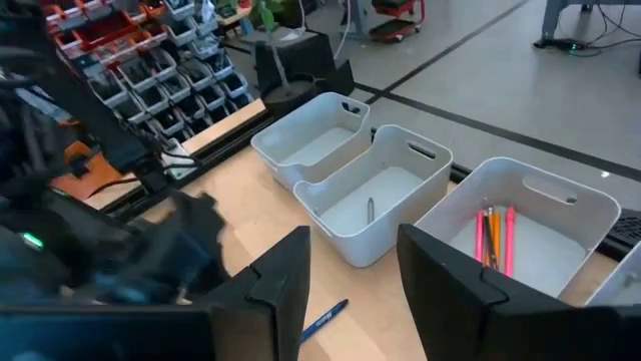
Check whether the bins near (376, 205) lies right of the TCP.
yep
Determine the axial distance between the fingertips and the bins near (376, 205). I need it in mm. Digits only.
363
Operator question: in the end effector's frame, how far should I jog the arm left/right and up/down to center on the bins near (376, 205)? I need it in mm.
73 to the right; 154 down
